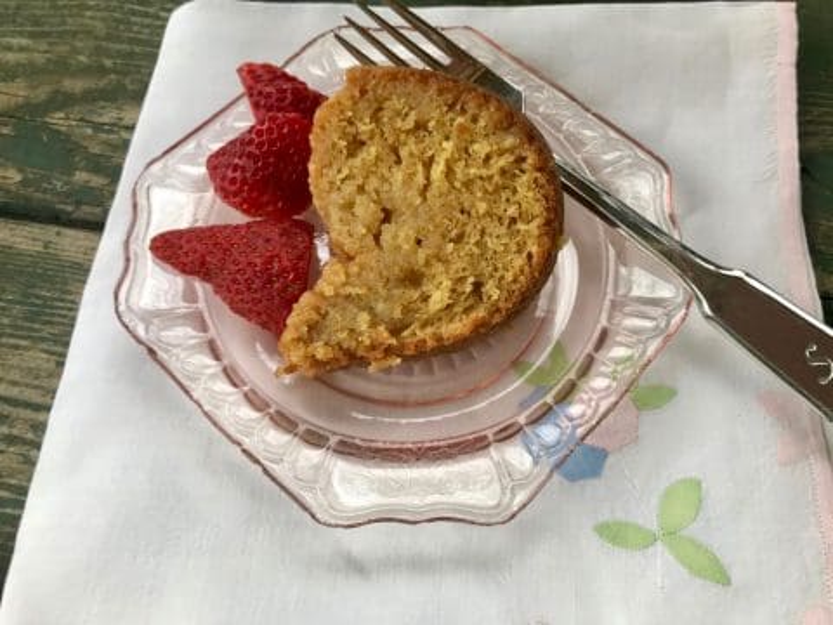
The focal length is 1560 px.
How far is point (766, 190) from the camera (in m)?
0.441
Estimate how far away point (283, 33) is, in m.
0.475
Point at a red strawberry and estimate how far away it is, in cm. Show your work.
Location: (245, 264)
Edge pixels: (151, 242), (306, 280)
Apparent span = √((306 − 151)² + (280 − 242)²) = 160 px
Physical span ≈ 4.2 cm
Distance from the camera = focal length × physical span / apparent span = 1560 × 4.2 / 160 = 41.0 cm
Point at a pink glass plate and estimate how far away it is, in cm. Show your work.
Location: (419, 403)
Edge pixels: (153, 356), (684, 315)
Apparent span = √((684 − 153)² + (356 − 315)²) = 533 px
Physical span ≈ 14.1 cm
Distance from the camera = focal length × physical span / apparent span = 1560 × 14.1 / 533 = 41.3 cm
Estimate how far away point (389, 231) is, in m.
0.413
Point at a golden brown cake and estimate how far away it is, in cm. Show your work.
Location: (422, 221)
Edge pixels: (353, 363), (478, 89)
Apparent span = √((478 − 353)² + (363 − 89)²) = 301 px
Physical span ≈ 7.9 cm
Distance from the camera = focal length × physical span / apparent span = 1560 × 7.9 / 301 = 40.9 cm
